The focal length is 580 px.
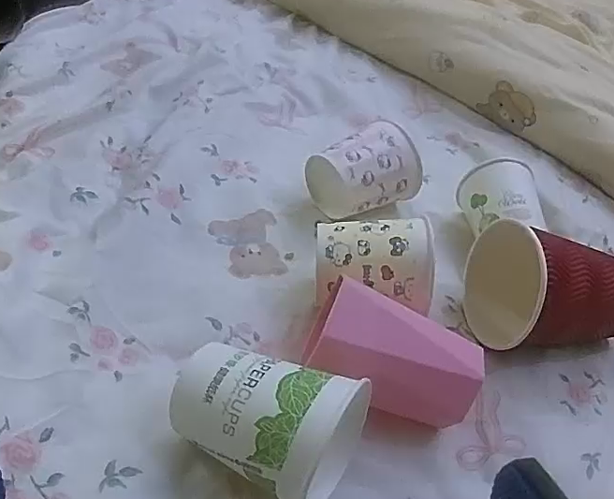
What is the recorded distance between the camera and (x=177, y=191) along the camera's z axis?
42.9 cm

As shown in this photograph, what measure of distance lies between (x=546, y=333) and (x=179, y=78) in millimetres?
412

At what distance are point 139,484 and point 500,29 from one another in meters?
0.597

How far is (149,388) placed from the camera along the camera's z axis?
0.992 ft

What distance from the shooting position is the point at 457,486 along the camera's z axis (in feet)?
0.975

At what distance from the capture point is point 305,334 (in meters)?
0.357

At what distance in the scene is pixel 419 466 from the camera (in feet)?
0.994

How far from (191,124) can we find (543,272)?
0.320 meters

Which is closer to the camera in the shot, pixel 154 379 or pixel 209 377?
pixel 209 377

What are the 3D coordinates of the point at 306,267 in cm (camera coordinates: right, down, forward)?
(0.0, 1.2, 40.1)

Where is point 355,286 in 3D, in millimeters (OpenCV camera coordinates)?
(26, 19, 303)

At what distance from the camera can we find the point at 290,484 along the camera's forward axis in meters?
0.233

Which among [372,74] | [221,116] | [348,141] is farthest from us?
[372,74]

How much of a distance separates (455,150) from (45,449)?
0.455 metres

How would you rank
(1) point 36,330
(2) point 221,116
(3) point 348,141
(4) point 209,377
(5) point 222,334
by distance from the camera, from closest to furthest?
1. (4) point 209,377
2. (1) point 36,330
3. (5) point 222,334
4. (3) point 348,141
5. (2) point 221,116

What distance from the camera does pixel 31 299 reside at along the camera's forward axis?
31.8cm

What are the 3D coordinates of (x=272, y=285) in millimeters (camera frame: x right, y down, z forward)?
(-23, 23, 383)

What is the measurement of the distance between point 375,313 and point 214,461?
0.114 metres

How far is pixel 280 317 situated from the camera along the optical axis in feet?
1.188

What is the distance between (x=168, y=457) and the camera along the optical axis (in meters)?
0.273

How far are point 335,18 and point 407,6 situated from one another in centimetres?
9.8

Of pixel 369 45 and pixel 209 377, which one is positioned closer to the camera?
pixel 209 377
